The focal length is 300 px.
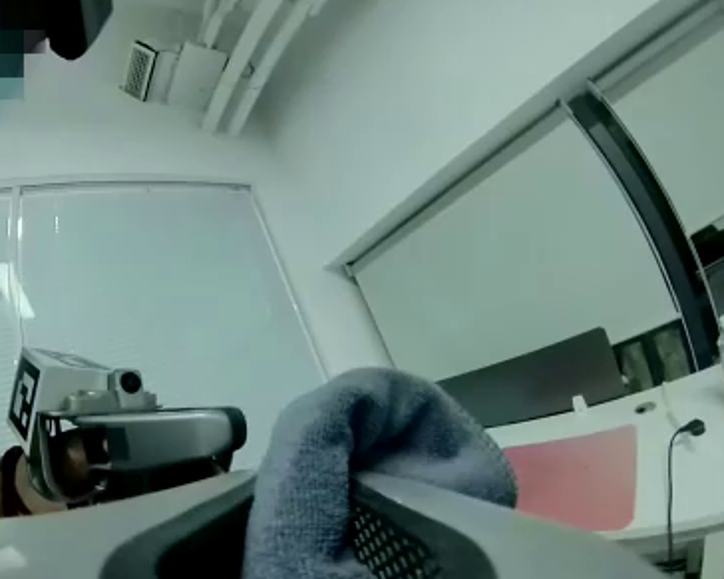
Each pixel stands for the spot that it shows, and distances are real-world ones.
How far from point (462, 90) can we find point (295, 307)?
1181mm

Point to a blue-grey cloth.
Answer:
[345,496]

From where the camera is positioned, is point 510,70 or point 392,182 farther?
point 392,182

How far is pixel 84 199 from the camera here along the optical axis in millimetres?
941

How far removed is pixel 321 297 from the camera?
61.79 inches

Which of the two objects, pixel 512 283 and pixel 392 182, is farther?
pixel 392 182

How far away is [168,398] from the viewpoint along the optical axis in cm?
88.0

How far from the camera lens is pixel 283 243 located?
1568 mm

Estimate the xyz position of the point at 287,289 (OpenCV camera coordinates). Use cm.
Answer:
(-36.9, -0.4, 145.9)

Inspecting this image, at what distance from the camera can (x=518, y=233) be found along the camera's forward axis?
1151 millimetres

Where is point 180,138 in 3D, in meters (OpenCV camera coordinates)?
(-0.971, -0.871, 1.405)

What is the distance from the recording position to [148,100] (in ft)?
4.529

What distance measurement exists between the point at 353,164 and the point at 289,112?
2.199 feet

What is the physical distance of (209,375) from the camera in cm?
103.0

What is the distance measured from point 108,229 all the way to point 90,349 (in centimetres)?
51.7

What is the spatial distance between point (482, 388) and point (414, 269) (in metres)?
0.639

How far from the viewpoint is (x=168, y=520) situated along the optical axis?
0.049m

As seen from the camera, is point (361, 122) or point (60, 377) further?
point (361, 122)
